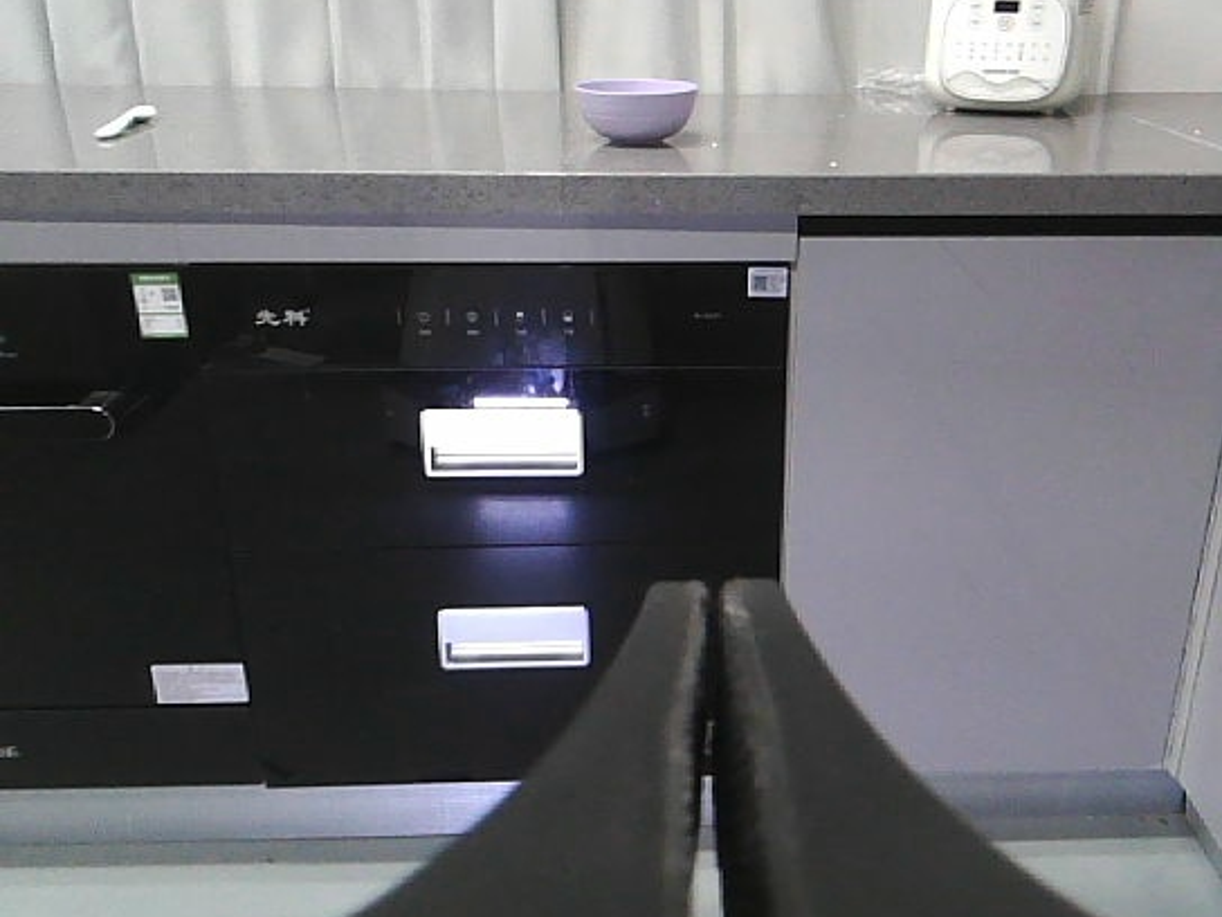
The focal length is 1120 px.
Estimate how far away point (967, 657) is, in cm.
128.0
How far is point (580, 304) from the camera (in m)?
1.109
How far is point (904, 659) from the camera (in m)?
1.279
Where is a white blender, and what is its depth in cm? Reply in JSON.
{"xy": [1011, 16], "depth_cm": 136.3}
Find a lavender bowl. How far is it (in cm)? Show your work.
Location: (632, 111)
Endpoints: (582, 111), (690, 111)
Apparent span = 690 − 582 = 108 px
Real span ≈ 11.2 cm
Depth = focal length × real span / apparent span = 1120 × 11.2 / 108 = 116.1 cm
